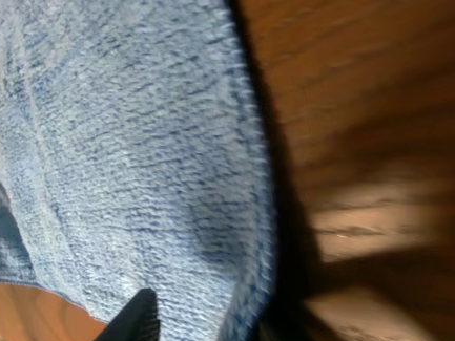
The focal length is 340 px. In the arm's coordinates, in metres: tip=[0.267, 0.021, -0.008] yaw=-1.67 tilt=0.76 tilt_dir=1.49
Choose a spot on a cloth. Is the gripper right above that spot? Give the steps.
Cloth: pixel (99, 84)
Going straight down, the gripper lands at: (221, 295)
Error right in the image ≈ -0.056 m
Error up in the image ≈ 0.055 m
Image right, in the arm's axes = (cos(yaw), sin(yaw)) = (cos(-1.67), sin(-1.67)) = (-0.099, -0.995)
Image up, in the arm's axes = (-sin(yaw), cos(yaw)) = (0.995, -0.099)
Move = error right × image right + error up × image up = -0.056 × (-0.099, -0.995) + 0.055 × (0.995, -0.099) = (0.060, 0.050) m
Goal = tip + move = (0.267, 0.021) + (0.060, 0.050) = (0.327, 0.071) m
Distance to move = √(0.060² + 0.050²) = 0.078 m
Lined up (within 0.02 m)? 0.078 ≥ 0.02, so no
